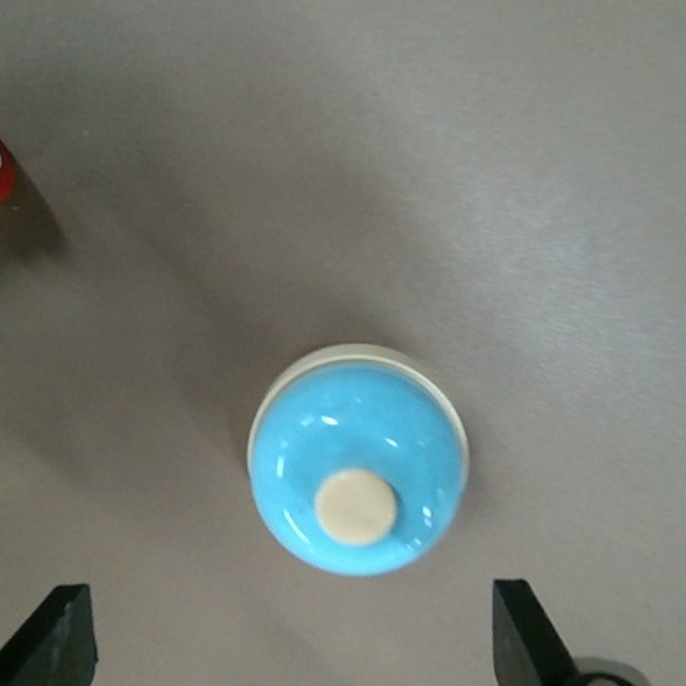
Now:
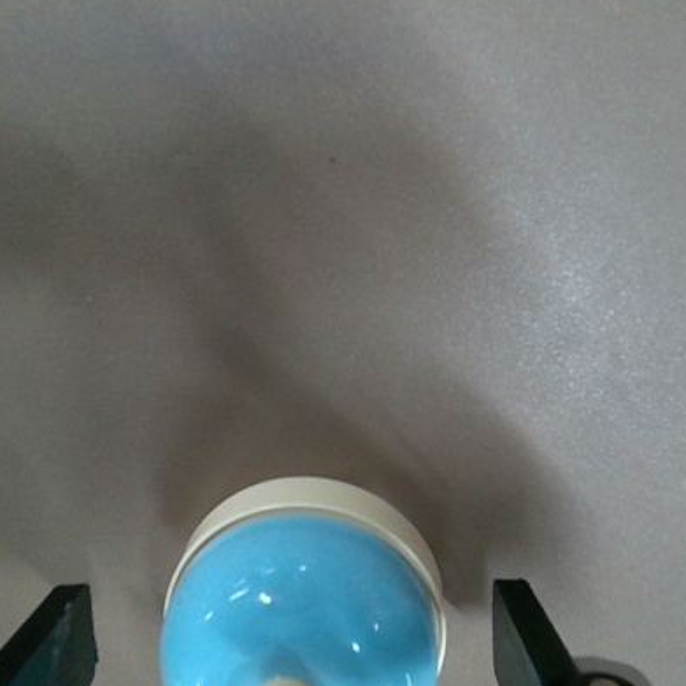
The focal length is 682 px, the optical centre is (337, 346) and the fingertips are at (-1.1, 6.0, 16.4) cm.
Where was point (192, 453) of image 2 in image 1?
[262, 331]
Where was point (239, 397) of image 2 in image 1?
[299, 284]
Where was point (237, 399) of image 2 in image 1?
[298, 285]
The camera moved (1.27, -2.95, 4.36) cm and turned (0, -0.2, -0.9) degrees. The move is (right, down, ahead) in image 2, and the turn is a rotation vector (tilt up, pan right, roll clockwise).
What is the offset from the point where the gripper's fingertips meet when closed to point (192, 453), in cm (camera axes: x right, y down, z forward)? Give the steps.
In image 1: (262, 331)
Lens distortion: small
Corrected for the turn = (262, 331) rotated by (0, 0.2, 0.9) degrees = (265, 330)
Disparity in y = 330 - 453 = -123 px
Pixels from centre = 330 - 346 = -16 px
Depth = (focal length * move down - pixels from centre * move ahead) / disparity = (682 * (-2.95) - (-16) * 4.36) / (-123) = (-2011.9 - (-69.76)) / (-123) = -1942.14 / (-123) = 15.8 cm
Right of the camera = (x - centre x) * depth / focal length = (192 - 337) * 15.8 / 682 = -3.4 cm
Down from the camera = (y - centre y) * depth / focal length = (453 - 346) * 15.8 / 682 = 2.5 cm
Offset = (right, down, depth) - fingertips = (-3.4, 2.5, 15.8) - (-1.1, 6.0, 16.4) = (-2.3, -3.5, -0.6) cm
Is that point where the fingertips would close? no
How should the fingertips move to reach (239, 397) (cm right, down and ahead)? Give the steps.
In image 1: (299, 284)
Lens distortion: small
Corrected for the turn = (299, 284) rotated by (0, 0.2, 0.9) degrees = (302, 283)
Disparity in y = 283 - 397 = -114 px
Pixels from centre = 283 - 346 = -63 px
Depth = (focal length * move down - pixels from centre * move ahead) / disparity = (682 * (-2.95) - (-63) * 4.36) / (-114) = (-2011.9 - (-274.68)) / (-114) = -1737.22 / (-114) = 15.2 cm
Right of the camera = (x - centre x) * depth / focal length = (239 - 337) * 15.2 / 682 = -2.2 cm
Down from the camera = (y - centre y) * depth / focal length = (397 - 346) * 15.2 / 682 = 1.1 cm
Offset = (right, down, depth) - fingertips = (-2.2, 1.1, 15.2) - (-1.1, 6.0, 16.4) = (-1.1, -4.9, -1.2) cm
Is that point where the fingertips would close? no
